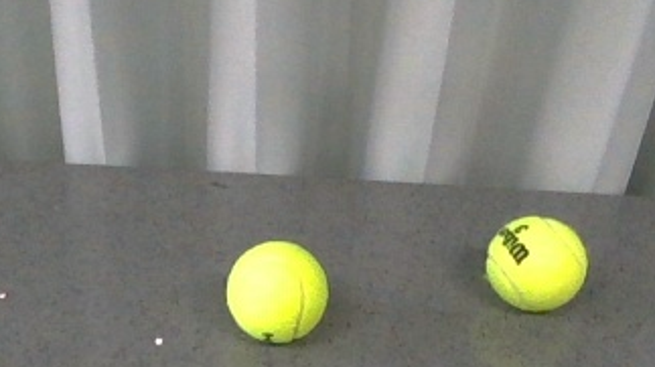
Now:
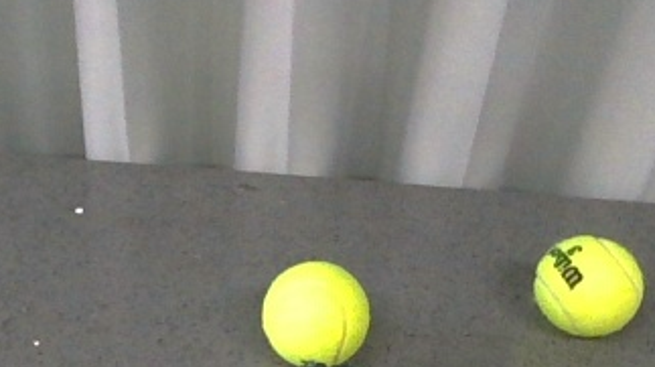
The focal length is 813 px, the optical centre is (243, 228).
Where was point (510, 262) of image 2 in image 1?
[466, 248]
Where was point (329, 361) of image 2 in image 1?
[289, 334]
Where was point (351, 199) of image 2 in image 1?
[318, 195]
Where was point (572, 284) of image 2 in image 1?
[519, 260]
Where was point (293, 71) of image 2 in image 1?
[258, 73]
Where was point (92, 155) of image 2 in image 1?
[70, 158]
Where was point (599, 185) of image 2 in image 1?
[554, 178]
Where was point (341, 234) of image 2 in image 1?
[306, 225]
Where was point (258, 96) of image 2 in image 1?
[226, 98]
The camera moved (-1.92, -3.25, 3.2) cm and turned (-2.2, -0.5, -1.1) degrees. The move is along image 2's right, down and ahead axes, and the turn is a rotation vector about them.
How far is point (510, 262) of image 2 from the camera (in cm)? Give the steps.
Same point in image 1: (466, 248)
Lens distortion: small
With the camera's turn undone = (466, 248) rotated by (2.2, 0.5, 1.1) degrees = (473, 221)
Shift in y = 221 - 262 = -41 px
Pixels from centre = 221 - 228 = -7 px
Depth = (focal length × move down - pixels from centre × move ahead) / shift = (813 × (-3.25) - (-7) × 3.2) / (-41) = (-2642.25 - (-22.4)) / (-41) = -2619.85 / (-41) = 63.9 cm
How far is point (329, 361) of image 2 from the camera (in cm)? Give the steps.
Same point in image 1: (289, 334)
Lens distortion: small
With the camera's turn undone = (289, 334) rotated by (2.2, 0.5, 1.1) degrees = (294, 303)
Shift in y = 303 - 361 = -58 px
Pixels from centre = 303 - 228 = 75 px
Depth = (focal length × move down - pixels from centre × move ahead) / shift = (813 × (-3.25) - 75 × 3.2) / (-58) = (-2642.25 - 240) / (-58) = -2882.25 / (-58) = 49.7 cm
